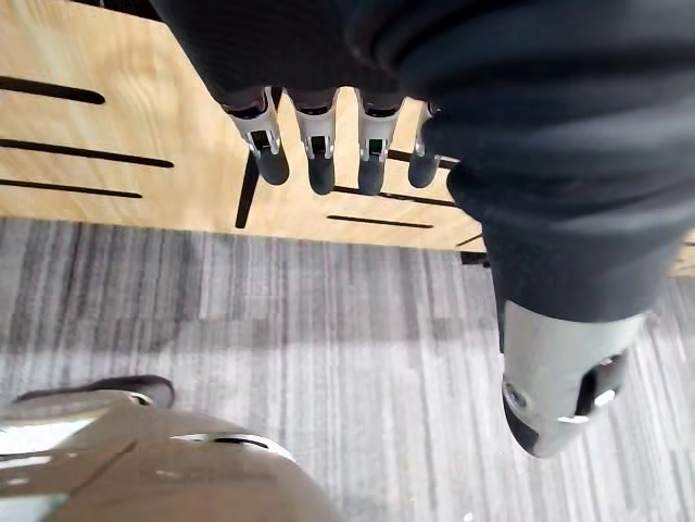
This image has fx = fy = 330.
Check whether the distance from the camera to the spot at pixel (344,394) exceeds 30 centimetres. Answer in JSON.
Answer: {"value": true}
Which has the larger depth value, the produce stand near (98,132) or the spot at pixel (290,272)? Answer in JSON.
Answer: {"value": "spot at pixel (290,272)"}
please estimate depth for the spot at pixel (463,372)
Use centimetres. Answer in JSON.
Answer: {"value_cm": 71.6}
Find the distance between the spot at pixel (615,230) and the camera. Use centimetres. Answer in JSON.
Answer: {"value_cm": 5.6}
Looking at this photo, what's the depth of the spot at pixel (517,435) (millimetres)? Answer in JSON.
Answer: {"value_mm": 109}
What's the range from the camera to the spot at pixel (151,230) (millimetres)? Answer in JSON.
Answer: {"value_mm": 579}
